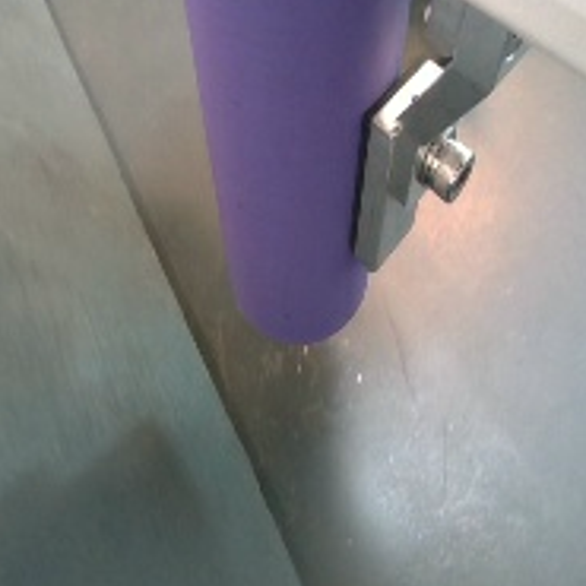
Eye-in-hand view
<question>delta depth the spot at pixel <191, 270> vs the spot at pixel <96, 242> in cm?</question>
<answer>3.3 centimeters.</answer>
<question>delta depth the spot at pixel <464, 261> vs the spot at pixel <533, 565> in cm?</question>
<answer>5.3 centimeters.</answer>
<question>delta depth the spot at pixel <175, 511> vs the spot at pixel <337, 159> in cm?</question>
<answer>3.7 centimeters.</answer>
